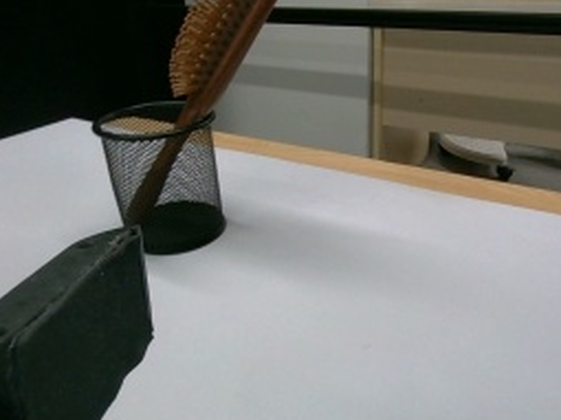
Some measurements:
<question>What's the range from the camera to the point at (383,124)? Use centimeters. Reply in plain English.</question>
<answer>The camera is 159.1 cm from the point at (383,124).</answer>
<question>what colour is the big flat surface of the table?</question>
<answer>the table's surface is white.</answer>
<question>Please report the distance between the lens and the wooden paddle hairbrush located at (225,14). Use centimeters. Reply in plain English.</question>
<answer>That's 32.5 cm.</answer>
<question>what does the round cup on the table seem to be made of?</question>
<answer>it looks like it's made of metal mesh.</answer>
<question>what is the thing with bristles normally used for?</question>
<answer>brushing hair</answer>
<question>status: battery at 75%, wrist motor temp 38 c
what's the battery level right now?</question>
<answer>the battery is at 75%.</answer>
